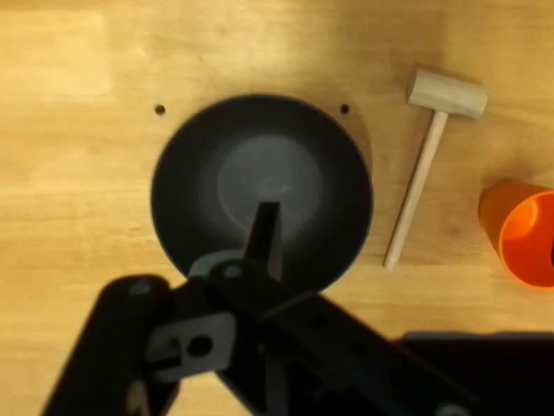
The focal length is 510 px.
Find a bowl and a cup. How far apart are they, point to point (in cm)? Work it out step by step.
Bowl: at (268, 165), depth ≈ 45.2 cm
Cup: at (526, 241), depth ≈ 45.0 cm
Gap in the image plane ≈ 23.7 cm
Depth gap = 45.2 − 45.0 = 0.2 cm
Distance = √(gap in the image plane² + depth gap²) = √(23.7² + 0.2²) = 23.7 cm
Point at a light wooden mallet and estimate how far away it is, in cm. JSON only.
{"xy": [447, 95], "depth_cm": 41.6}
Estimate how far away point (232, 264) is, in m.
0.116
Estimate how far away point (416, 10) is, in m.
0.438
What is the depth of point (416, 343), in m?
0.098
